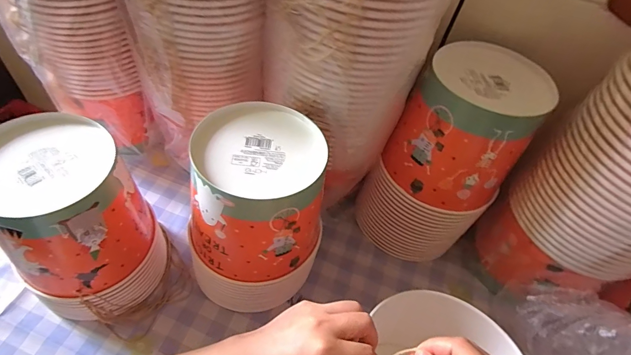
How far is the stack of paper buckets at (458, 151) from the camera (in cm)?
46.9
